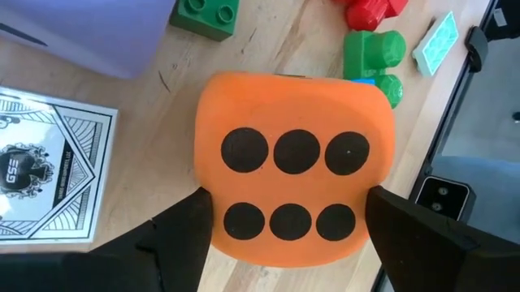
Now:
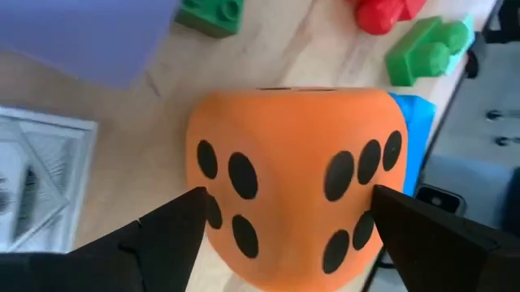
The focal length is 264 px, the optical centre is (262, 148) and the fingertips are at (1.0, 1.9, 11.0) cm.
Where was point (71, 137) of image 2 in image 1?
[97, 121]
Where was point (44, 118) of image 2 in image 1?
[76, 105]
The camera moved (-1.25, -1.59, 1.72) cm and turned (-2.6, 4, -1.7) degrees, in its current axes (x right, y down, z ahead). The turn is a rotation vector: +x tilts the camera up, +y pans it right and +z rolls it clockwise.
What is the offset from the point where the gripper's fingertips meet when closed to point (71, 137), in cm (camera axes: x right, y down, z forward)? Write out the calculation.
In image 1: (97, 121)
Lens distortion: small
Corrected for the turn = (97, 121) rotated by (2.6, -4, 1.7) degrees = (70, 102)
Disparity in y = 102 - 137 = -35 px
Pixels from centre = 102 - 148 = -46 px
Depth = (focal length * move down - pixels from centre * move ahead) / disparity = (264 * (-1.59) - (-46) * 1.72) / (-35) = (-419.76 - (-79.12)) / (-35) = -340.64 / (-35) = 9.7 cm
Right of the camera = (x - centre x) * depth / focal length = (71 - 262) * 9.7 / 264 = -7.0 cm
Down from the camera = (y - centre y) * depth / focal length = (137 - 148) * 9.7 / 264 = -0.4 cm
Offset = (right, down, depth) - fingertips = (-7.0, -0.4, 9.7) - (1.0, 1.9, 11.0) = (-8.0, -2.3, -1.3) cm
Between the fingers? no
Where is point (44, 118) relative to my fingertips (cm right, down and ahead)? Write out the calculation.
In image 1: (76, 105)
Lens distortion: small
Corrected for the turn = (76, 105) rotated by (2.6, -4, 1.7) degrees = (47, 84)
Disparity in y = 84 - 118 = -34 px
Pixels from centre = 84 - 148 = -64 px
Depth = (focal length * move down - pixels from centre * move ahead) / disparity = (264 * (-1.59) - (-64) * 1.72) / (-34) = (-419.76 - (-110.08)) / (-34) = -309.68 / (-34) = 9.1 cm
Right of the camera = (x - centre x) * depth / focal length = (44 - 262) * 9.1 / 264 = -7.5 cm
Down from the camera = (y - centre y) * depth / focal length = (118 - 148) * 9.1 / 264 = -1.0 cm
Offset = (right, down, depth) - fingertips = (-7.5, -1.0, 9.1) - (1.0, 1.9, 11.0) = (-8.5, -2.9, -1.9) cm
Between the fingers? no
